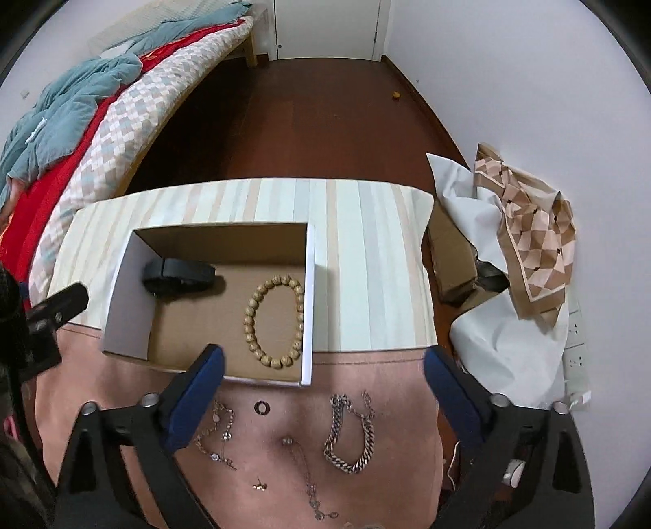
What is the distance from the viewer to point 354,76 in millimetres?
1288

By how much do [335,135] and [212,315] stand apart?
1.010 metres

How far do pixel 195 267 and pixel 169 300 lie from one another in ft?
0.199

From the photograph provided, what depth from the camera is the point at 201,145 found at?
94.5 cm

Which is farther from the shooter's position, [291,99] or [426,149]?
[291,99]

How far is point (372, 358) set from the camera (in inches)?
8.45

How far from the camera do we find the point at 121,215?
0.272 metres

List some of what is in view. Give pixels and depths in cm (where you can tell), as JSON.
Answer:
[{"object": "small stud", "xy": [287, 440], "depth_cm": 18.3}, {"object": "wooden bead bracelet", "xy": [273, 321]}, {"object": "black band", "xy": [178, 272]}, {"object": "silver chain bracelet", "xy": [349, 438]}, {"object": "patterned scarf", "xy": [533, 236], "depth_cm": 44.2}, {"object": "open cardboard box", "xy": [121, 301], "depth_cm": 16.9}]

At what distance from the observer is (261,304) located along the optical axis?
230 millimetres

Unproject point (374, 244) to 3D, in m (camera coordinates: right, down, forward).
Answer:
(0.054, -0.034, 0.260)

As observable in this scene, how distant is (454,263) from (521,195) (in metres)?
0.297

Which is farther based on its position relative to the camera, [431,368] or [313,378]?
[313,378]

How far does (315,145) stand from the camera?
946 mm

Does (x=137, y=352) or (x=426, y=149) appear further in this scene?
(x=426, y=149)

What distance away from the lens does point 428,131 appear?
3.422 feet

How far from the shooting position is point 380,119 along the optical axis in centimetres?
105.6

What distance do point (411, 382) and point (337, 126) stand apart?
1.126m

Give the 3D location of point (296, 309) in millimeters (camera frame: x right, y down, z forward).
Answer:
(-25, 30, 229)
